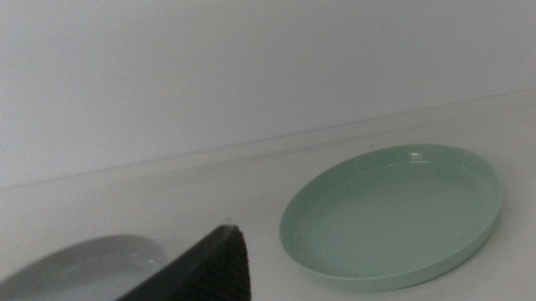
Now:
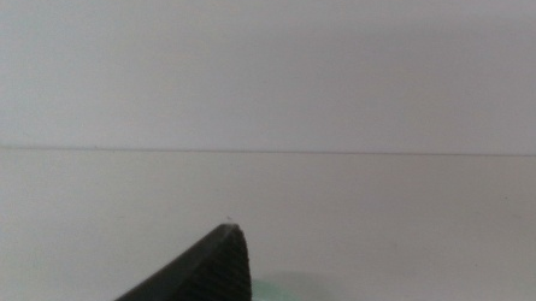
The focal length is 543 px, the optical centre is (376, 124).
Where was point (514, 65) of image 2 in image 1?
[353, 15]
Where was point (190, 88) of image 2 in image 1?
[41, 100]
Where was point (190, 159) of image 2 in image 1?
[48, 185]
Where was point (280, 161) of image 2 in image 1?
[144, 168]
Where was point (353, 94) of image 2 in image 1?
[208, 75]
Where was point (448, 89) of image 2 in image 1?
[299, 53]
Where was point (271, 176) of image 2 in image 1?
[133, 179]
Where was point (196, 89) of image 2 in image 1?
[47, 100]
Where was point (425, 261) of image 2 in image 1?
[287, 201]
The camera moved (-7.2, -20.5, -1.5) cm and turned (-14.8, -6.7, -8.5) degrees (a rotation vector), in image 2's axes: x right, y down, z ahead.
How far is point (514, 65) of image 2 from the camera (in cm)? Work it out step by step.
Match in image 1: (353, 15)
Lens distortion: small
With the camera's turn undone = (353, 15) rotated by (14.8, 6.7, 8.5) degrees = (447, -141)
Parallax in y = -141 - 65 = -206 px
Pixels from centre = -141 - 124 = -265 px
Depth = (focal length * move down - pixels from centre * move ahead) / parallax = (543 * (-20.5) - (-265) * (-1.5)) / (-206) = (-11131.5 - 397.5) / (-206) = -11529 / (-206) = 56.0 cm
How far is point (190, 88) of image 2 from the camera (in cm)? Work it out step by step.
Match in image 1: (41, 100)
Lens distortion: small
With the camera's turn undone = (41, 100) rotated by (14.8, 6.7, 8.5) degrees = (125, -84)
Parallax in y = -84 - 88 = -172 px
Pixels from centre = -84 - 124 = -208 px
Depth = (focal length * move down - pixels from centre * move ahead) / parallax = (543 * (-20.5) - (-208) * (-1.5)) / (-172) = (-11131.5 - 312) / (-172) = -11443.5 / (-172) = 66.5 cm
